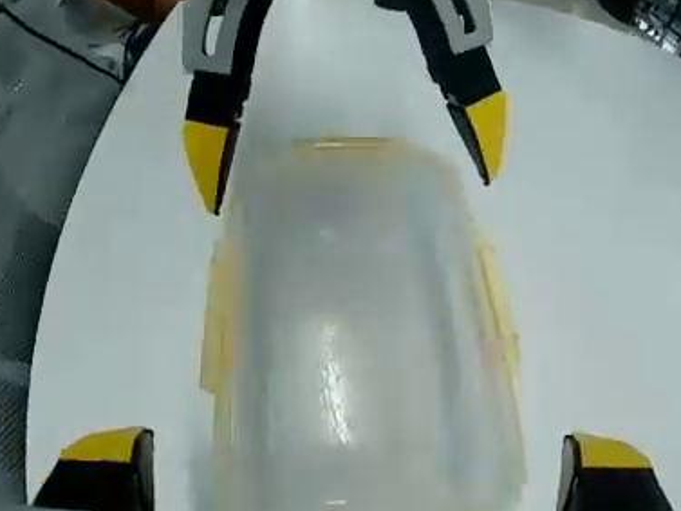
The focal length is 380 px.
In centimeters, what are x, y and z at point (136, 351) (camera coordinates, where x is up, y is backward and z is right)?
(-5.6, -19.6, -11.9)

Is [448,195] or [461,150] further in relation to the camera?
[461,150]

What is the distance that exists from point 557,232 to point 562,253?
1.9cm

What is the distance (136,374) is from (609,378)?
290mm

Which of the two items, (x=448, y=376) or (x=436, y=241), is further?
(x=436, y=241)

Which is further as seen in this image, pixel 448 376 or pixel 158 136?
pixel 158 136

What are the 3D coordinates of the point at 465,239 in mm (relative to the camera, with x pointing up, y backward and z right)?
(11, -243, 82)

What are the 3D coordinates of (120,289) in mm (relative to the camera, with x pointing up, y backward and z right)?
(-22, -215, -141)

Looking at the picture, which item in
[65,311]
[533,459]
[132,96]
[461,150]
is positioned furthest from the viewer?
[132,96]

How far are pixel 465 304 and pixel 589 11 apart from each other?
4252mm

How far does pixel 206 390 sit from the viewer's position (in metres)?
0.185

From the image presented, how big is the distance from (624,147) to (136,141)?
0.486 metres

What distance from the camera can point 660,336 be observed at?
0.206 metres

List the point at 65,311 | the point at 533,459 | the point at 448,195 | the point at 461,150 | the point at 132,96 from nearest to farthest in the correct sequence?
the point at 533,459 < the point at 65,311 < the point at 448,195 < the point at 461,150 < the point at 132,96

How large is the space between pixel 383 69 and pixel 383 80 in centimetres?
2.3

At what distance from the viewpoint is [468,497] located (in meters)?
0.159

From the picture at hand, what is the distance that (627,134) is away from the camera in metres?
0.333

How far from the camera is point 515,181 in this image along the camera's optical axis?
276mm

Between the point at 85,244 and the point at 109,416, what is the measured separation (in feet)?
0.414

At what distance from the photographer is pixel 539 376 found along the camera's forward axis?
0.195 metres

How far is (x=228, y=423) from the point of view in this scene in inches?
7.02

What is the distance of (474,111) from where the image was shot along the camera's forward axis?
5.75 inches

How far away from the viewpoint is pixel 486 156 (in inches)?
6.24
